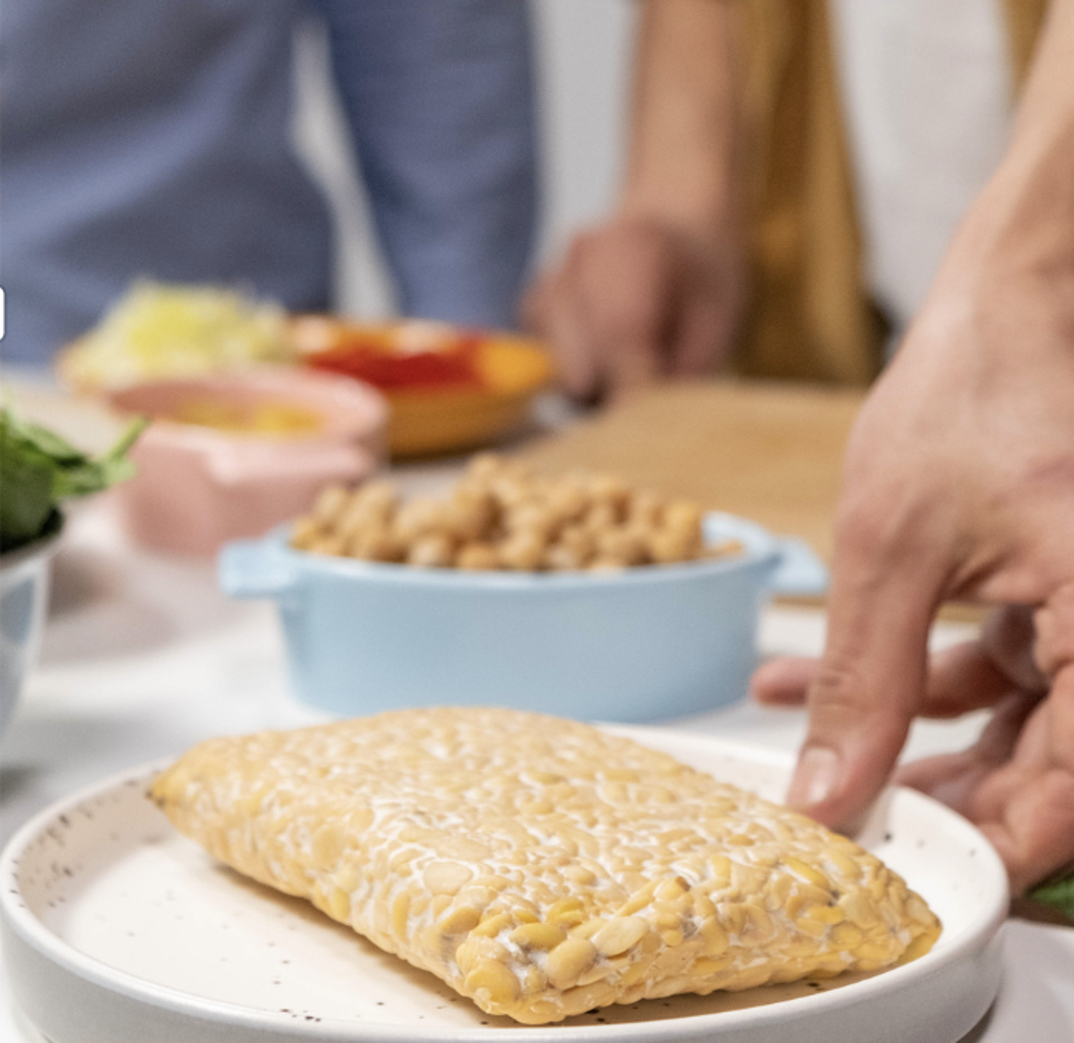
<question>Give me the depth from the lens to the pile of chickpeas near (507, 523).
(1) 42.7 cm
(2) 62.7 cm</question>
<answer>2</answer>
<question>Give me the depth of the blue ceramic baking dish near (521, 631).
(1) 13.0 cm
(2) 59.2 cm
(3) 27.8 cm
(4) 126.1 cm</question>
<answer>2</answer>
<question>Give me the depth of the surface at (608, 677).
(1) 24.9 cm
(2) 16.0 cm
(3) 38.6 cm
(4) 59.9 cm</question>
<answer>4</answer>
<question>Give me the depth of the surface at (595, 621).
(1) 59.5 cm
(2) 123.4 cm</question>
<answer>1</answer>
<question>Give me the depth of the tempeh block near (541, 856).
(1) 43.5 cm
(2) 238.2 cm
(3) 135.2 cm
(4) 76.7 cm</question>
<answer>1</answer>
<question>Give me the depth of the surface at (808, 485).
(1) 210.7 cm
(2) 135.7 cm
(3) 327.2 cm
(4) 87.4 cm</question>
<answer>4</answer>
